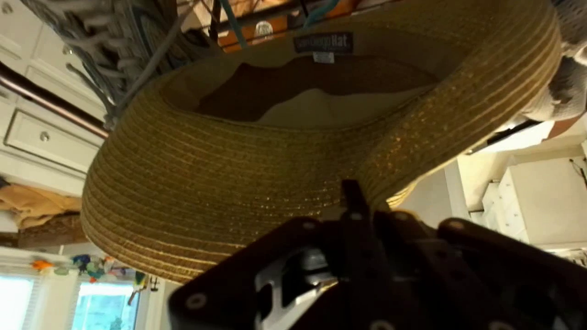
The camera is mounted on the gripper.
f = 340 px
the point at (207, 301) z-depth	0.084 m.
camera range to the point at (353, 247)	0.100 m.
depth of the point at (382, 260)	0.094 m.
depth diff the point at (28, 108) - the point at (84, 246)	-0.478 m.
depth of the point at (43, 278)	1.713 m.
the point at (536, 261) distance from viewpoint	0.101 m.
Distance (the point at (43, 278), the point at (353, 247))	2.144 m.
